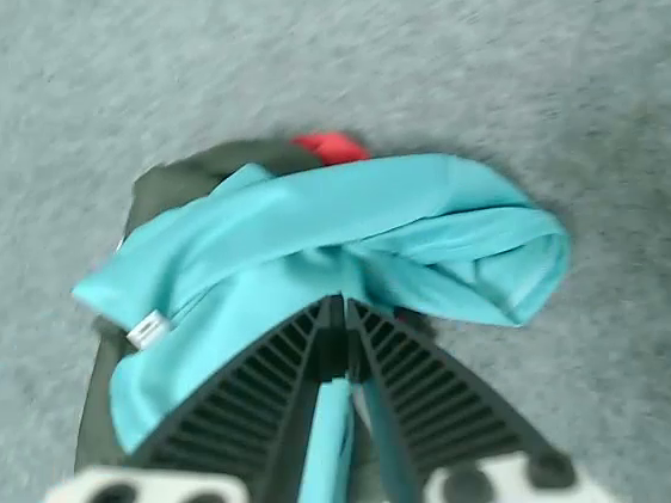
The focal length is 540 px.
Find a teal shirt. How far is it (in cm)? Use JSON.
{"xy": [431, 234], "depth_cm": 27.9}
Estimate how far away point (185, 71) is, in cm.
35.7
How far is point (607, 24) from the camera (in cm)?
30.5
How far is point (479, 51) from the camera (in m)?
0.32
